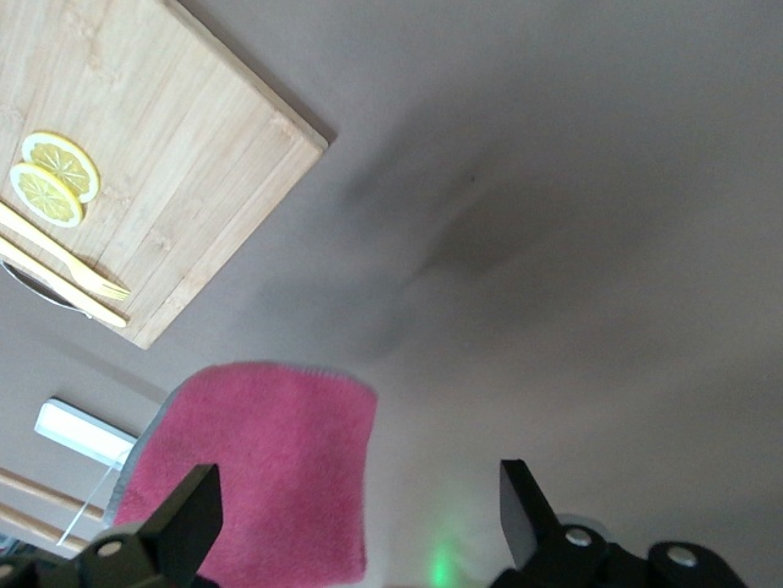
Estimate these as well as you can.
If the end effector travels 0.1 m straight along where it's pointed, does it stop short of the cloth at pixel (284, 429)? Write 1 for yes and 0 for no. 0
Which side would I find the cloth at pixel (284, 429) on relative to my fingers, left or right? left
